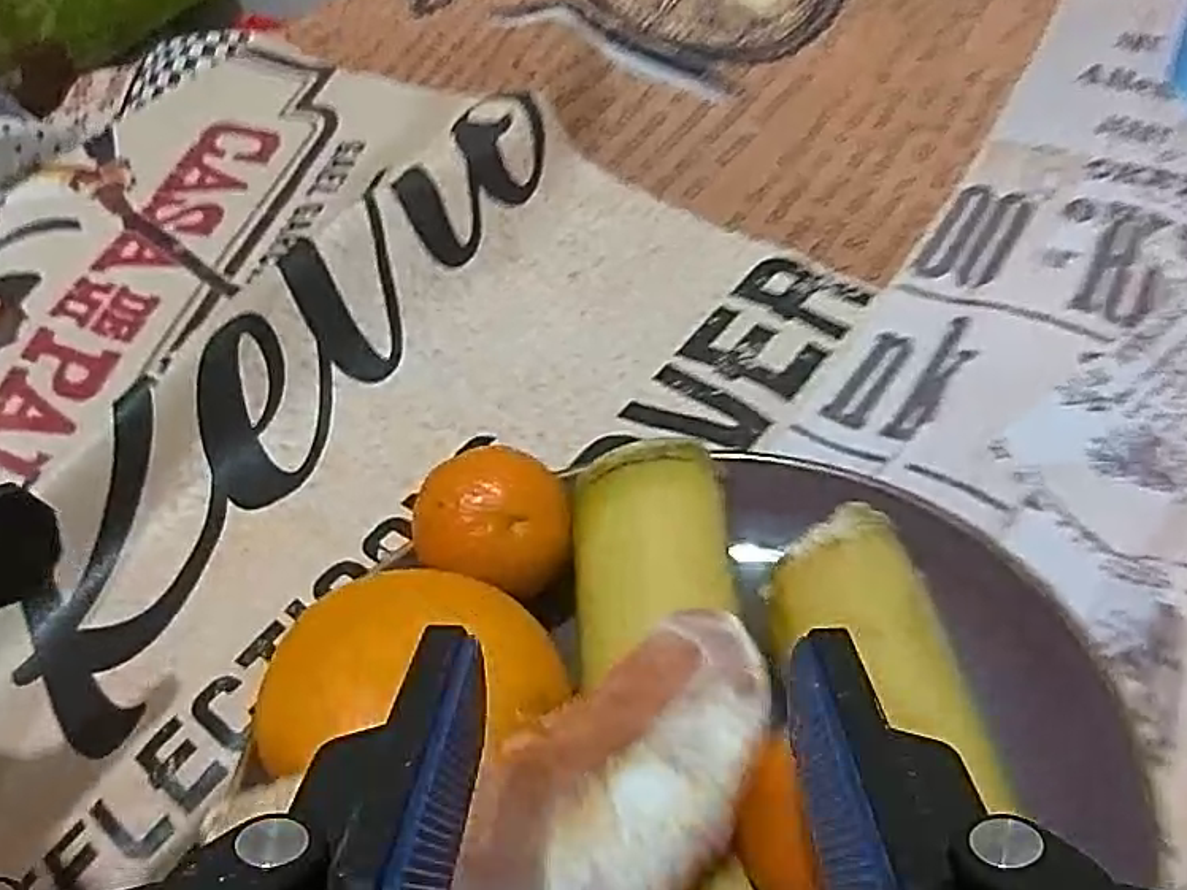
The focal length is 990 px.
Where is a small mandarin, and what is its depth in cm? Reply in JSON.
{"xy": [492, 517], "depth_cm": 21.1}
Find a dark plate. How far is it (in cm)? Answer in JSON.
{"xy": [1071, 641], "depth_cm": 19.8}
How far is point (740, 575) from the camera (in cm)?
21.6
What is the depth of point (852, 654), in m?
0.11
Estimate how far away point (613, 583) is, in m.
0.20
